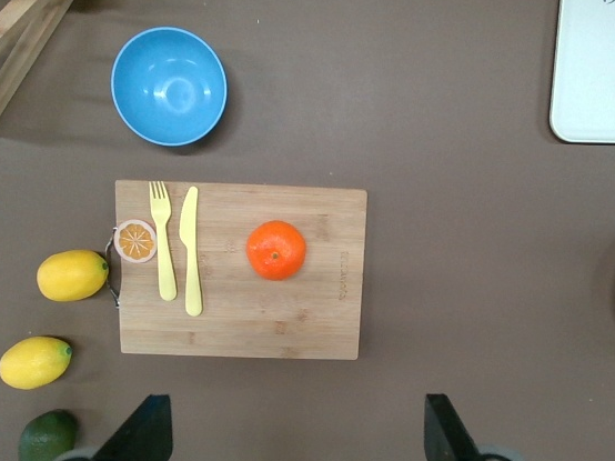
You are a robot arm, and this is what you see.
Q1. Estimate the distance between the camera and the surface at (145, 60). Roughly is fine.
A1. The camera is 537 mm from the surface at (145, 60).

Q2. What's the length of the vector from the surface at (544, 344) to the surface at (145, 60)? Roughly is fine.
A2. They're about 665 mm apart.

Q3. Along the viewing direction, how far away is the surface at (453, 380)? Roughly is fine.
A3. Approximately 615 mm.

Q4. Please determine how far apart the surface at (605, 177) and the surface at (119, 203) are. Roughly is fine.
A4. About 663 mm, straight-line.

